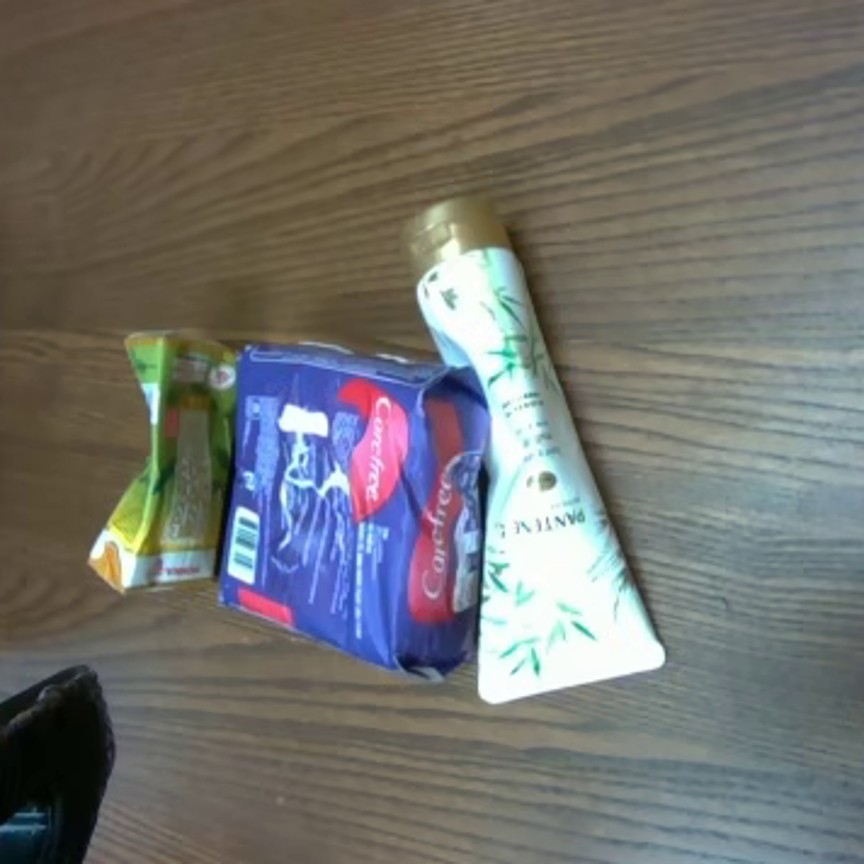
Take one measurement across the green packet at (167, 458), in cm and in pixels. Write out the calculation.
True span ~ 13.0 cm
Opposite edges: (149, 585), (185, 335)
Apparent span = sqrt((185 - 149)**2 + (585 - 335)**2) = 253 px
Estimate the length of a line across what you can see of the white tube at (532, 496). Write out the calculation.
True span ~ 21.0 cm
Opposite edges: (467, 199), (574, 685)
Apparent span = sqrt((574 - 467)**2 + (685 - 199)**2) = 498 px
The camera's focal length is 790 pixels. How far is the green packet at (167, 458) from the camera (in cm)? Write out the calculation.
Distance from the camera = focal length * true span / apparent span = 790 * 13.0 / 253 = 40.6 cm
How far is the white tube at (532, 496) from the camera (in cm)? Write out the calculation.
Distance from the camera = focal length * true span / apparent span = 790 * 21.0 / 498 = 33.3 cm
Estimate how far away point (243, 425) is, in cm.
36.6
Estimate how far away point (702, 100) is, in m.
0.341
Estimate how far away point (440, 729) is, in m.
0.371
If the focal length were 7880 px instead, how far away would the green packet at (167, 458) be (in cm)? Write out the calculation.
Distance from the camera = focal length * true span / apparent span = 7880 * 13.0 / 253 = 404.9 cm
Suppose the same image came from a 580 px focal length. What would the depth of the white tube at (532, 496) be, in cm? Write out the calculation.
Distance from the camera = focal length * true span / apparent span = 580 * 21.0 / 498 = 24.5 cm
